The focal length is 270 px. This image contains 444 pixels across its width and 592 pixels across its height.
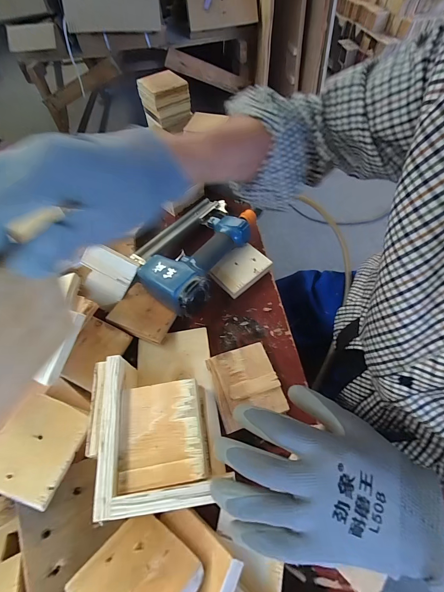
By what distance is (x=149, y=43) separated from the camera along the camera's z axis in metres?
1.036

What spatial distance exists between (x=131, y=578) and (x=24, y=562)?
0.102 m

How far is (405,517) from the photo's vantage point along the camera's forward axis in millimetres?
238

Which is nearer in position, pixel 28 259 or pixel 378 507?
pixel 28 259

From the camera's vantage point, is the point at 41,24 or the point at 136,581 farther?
the point at 41,24

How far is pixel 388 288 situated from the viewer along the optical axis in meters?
0.265

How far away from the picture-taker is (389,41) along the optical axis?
1.475 m

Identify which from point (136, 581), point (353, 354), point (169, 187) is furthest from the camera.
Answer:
point (353, 354)

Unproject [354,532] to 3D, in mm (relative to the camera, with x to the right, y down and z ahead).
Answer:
(98, 174, 242)

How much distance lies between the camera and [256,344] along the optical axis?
413 millimetres

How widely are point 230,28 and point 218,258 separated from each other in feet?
4.097

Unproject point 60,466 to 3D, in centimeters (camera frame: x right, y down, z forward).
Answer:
(-17.2, 17.5, 31.1)

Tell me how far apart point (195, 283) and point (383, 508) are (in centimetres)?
27.9

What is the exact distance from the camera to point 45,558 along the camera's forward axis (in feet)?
0.937

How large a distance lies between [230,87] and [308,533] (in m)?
1.604

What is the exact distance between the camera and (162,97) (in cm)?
53.6

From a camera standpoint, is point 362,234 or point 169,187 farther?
point 362,234

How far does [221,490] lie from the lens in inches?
10.29

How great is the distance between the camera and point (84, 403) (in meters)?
0.362

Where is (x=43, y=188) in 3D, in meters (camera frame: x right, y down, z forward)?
(-0.103, -0.062, 0.144)

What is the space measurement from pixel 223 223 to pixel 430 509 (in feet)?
1.295

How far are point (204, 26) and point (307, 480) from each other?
148.2 centimetres

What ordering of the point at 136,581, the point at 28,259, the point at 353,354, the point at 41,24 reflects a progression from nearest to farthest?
the point at 28,259
the point at 136,581
the point at 353,354
the point at 41,24
